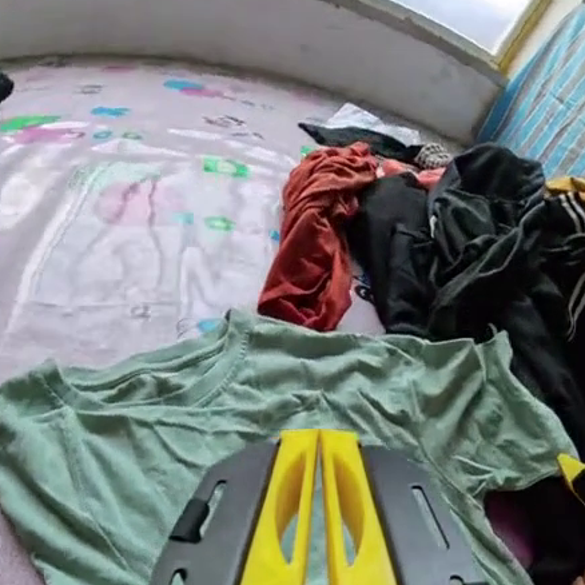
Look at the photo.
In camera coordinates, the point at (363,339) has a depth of 44.1 centimetres.
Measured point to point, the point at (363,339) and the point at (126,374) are 26.6 centimetres apart.
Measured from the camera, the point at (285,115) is 116.6 centimetres away.
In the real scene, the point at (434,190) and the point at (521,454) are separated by 51.1 centimetres, point to point.
